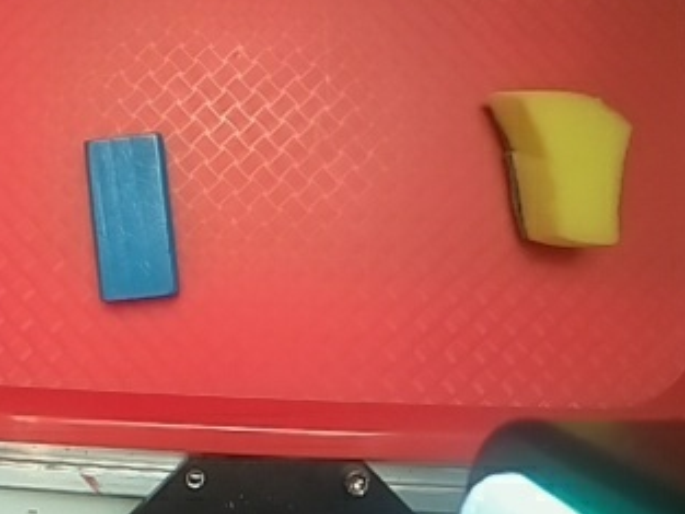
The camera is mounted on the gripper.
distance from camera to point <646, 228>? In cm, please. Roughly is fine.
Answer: 31 centimetres
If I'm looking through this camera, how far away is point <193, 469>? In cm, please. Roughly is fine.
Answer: 26 centimetres
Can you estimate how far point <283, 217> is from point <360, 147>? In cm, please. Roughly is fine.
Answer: 4 centimetres
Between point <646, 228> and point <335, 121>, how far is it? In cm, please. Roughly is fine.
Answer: 13 centimetres
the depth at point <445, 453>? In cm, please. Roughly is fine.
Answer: 28 centimetres
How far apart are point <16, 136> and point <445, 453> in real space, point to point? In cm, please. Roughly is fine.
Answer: 20 centimetres
